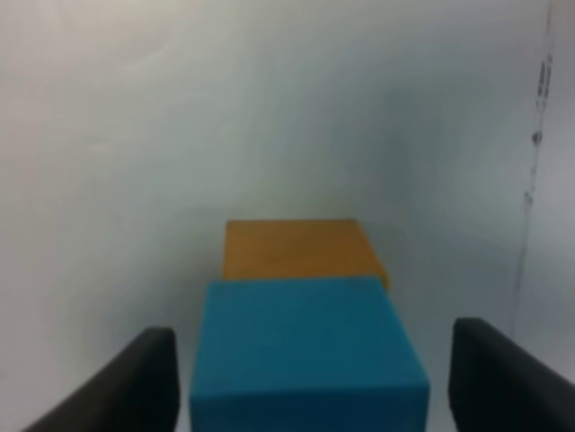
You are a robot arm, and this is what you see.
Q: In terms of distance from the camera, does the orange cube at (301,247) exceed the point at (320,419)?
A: yes
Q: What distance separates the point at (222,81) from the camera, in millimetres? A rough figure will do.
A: 155
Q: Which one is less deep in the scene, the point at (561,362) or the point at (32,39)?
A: point at (561,362)
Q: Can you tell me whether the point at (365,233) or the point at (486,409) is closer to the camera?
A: point at (486,409)
